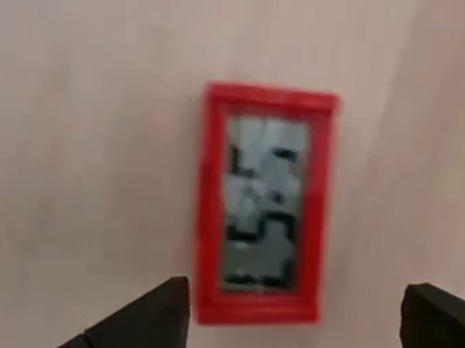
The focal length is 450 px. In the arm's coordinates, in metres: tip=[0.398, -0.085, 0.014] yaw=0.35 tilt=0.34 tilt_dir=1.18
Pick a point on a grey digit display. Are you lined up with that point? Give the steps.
Grey digit display: pixel (265, 204)
Going straight down, the gripper lands at: (280, 279)
Offset right in the image ≈ -0.005 m
Offset up in the image ≈ 0.022 m
Image right, in the arm's axes = (cos(yaw), sin(yaw)) = (cos(0.35), sin(0.35)) = (0.939, 0.343)
Image up, in the arm's axes = (-sin(yaw), cos(yaw)) = (-0.343, 0.939)
Move = offset right · image right + offset up · image up = -0.005 · (0.939, 0.343) + 0.022 · (-0.343, 0.939) = (-0.012, 0.019) m
Target = tip + move = (0.398, -0.085) + (-0.012, 0.019) = (0.386, -0.066) m
Length of the move = √((-0.012)² + 0.019²) = 0.022 m
Lined up (within 0.02 m)? 0.022 ≥ 0.02, so no
